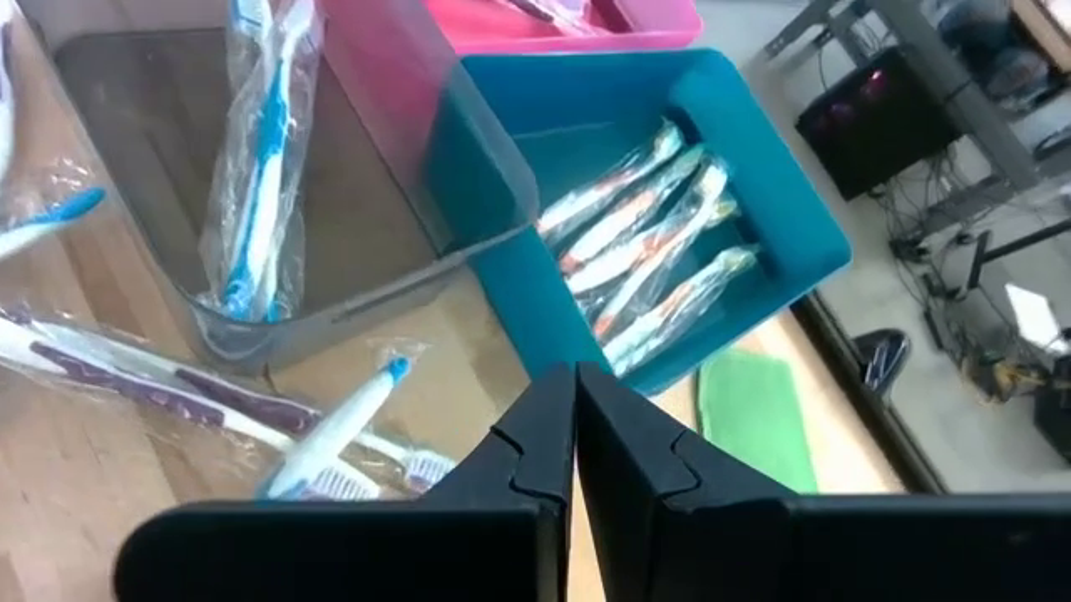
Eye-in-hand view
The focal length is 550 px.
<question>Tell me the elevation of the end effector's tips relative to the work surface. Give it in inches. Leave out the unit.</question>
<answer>5.9</answer>
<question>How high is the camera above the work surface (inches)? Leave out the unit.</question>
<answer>9.4</answer>
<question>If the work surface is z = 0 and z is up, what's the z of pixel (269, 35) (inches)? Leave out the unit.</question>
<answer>1.1</answer>
